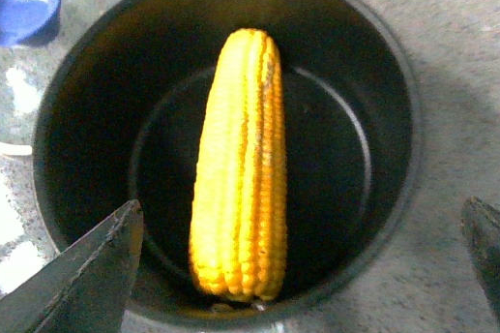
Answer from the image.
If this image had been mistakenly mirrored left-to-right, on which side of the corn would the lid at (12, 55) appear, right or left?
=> right
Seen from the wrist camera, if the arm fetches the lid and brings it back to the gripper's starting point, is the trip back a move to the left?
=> no
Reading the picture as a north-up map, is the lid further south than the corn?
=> no
